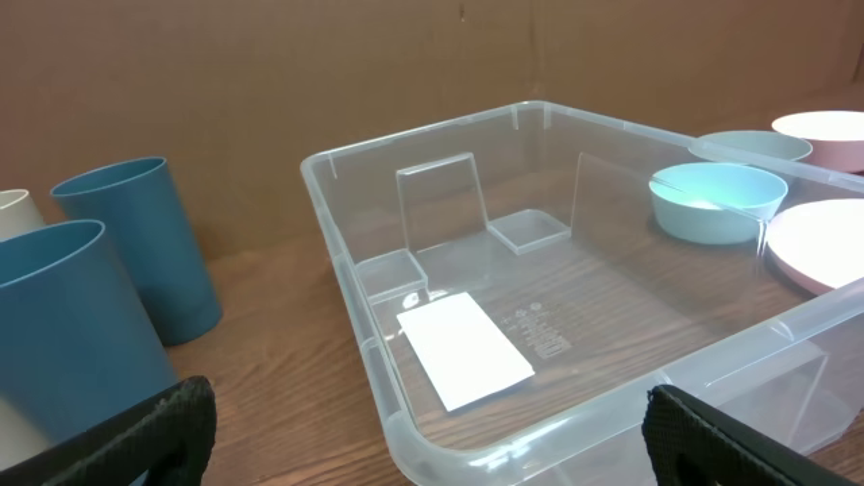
Operator: Which vertical rule-of-thirds line is the light blue bowl at (716, 197) nearer to: right or left?
Robot: right
Operator: In normalised coordinates running from -1 at the left edge to +1 at the right edge, is the light blue bowl at (716, 197)'s horizontal coordinate negative or positive?
Robot: positive
